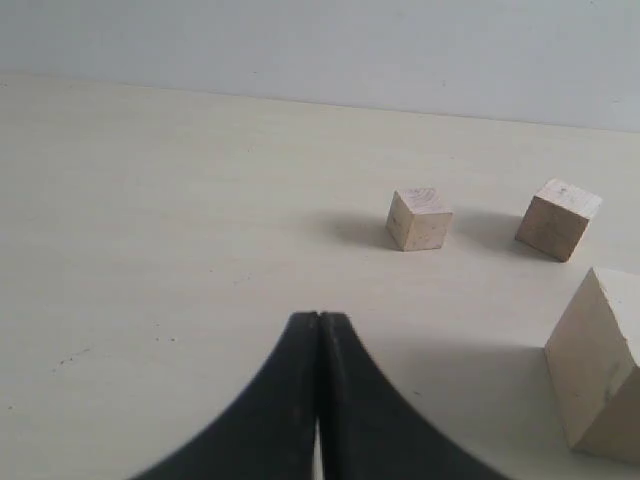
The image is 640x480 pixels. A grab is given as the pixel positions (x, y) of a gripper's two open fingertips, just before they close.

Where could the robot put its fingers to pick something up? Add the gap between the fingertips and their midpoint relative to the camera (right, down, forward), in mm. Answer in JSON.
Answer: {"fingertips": [[519, 207], [595, 241]], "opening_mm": 70, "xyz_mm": [220, 5, 459]}

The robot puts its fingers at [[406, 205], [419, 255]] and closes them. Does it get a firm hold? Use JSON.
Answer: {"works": true}

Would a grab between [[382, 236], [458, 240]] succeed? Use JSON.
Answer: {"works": true}

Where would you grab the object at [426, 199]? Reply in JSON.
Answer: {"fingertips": [[372, 229], [455, 225]]}

